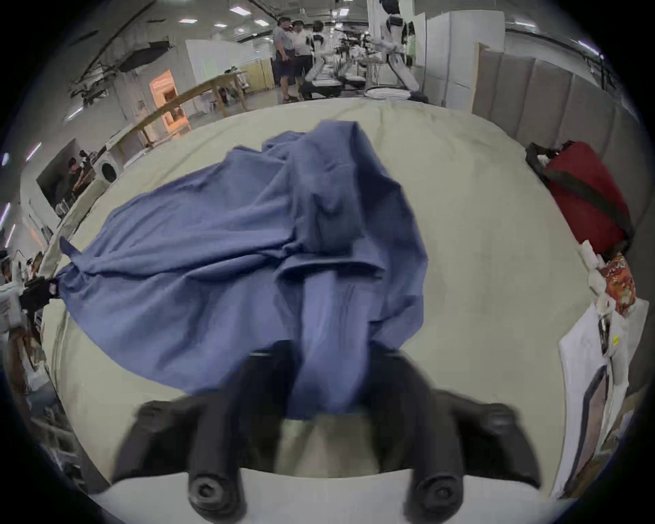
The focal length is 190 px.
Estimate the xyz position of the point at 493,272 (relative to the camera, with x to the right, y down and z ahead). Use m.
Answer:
(0.146, 0.009, 0.129)

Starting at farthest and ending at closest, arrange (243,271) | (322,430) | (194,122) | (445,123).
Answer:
(194,122) → (445,123) → (243,271) → (322,430)

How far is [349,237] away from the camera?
11.9cm

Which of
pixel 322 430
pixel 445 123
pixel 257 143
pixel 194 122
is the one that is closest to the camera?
pixel 322 430

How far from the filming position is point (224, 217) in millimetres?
152

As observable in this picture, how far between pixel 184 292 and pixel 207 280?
0.86 inches

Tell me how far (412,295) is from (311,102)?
2.463ft

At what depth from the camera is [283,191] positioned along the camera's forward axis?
0.150 meters

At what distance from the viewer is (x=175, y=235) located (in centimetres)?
15.2

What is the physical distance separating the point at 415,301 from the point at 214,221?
0.171m

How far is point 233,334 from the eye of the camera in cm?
10.4

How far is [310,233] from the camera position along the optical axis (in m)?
0.120

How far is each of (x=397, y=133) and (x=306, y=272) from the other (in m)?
0.343

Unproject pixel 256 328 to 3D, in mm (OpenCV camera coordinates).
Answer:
(-43, 39, 107)

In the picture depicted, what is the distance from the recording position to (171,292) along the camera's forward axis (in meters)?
0.115

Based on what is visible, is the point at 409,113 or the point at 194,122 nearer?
the point at 409,113

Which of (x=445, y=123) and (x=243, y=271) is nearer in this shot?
(x=243, y=271)

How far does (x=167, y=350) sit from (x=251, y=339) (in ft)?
0.234

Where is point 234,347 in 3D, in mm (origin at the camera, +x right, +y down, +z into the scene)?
(-55, 51, 99)

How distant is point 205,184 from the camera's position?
0.704 ft

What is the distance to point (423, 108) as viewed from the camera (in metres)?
0.457

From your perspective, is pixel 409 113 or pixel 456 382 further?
pixel 409 113
